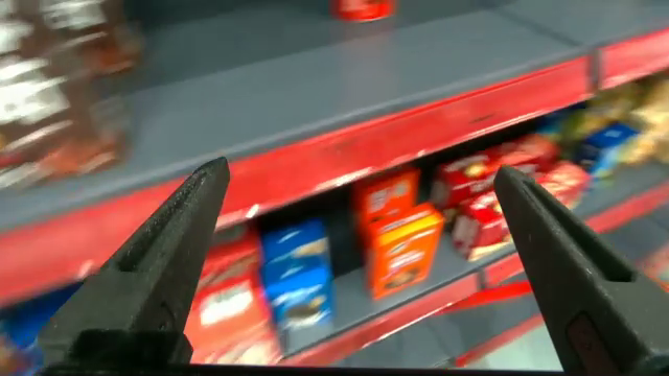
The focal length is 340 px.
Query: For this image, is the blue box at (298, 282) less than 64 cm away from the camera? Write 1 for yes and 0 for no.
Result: 1
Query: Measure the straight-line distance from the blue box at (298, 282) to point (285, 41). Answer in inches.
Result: 12.4
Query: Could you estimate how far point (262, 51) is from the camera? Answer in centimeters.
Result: 35.9
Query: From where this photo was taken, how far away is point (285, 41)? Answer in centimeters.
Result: 37.4
